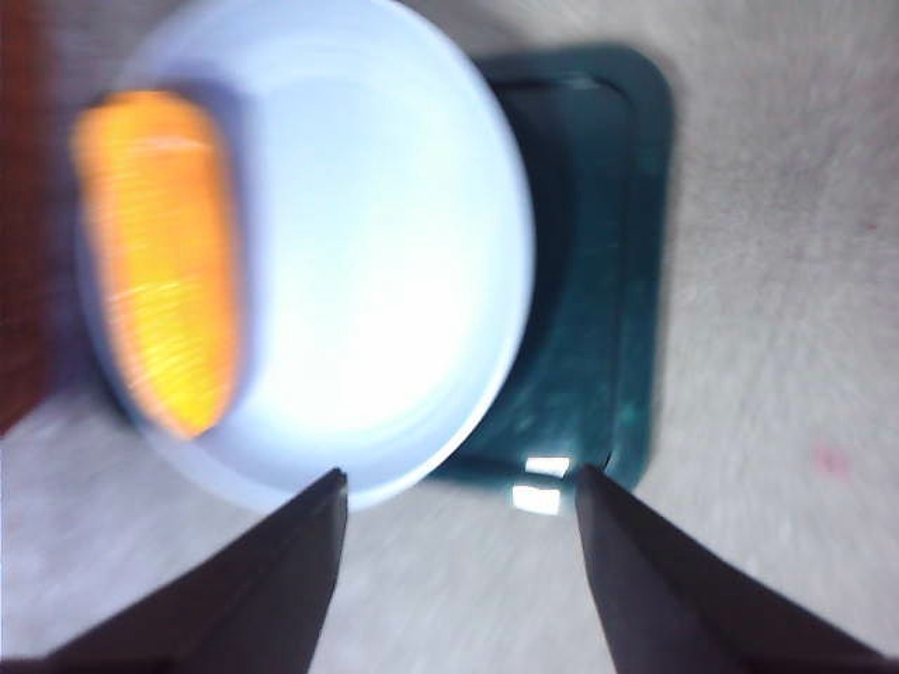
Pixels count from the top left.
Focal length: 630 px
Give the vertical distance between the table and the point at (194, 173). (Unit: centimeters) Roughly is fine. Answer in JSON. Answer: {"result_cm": 3}
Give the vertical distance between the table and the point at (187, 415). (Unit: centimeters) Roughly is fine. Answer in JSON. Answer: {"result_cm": 3}
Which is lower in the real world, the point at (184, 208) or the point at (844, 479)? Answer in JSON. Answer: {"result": "point at (844, 479)"}
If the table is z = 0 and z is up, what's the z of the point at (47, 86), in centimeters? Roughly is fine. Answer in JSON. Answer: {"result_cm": 0}
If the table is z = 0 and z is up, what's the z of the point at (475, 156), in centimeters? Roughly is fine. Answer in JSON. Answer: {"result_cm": 2}
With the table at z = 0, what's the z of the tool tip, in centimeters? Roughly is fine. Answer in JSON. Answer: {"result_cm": 12}
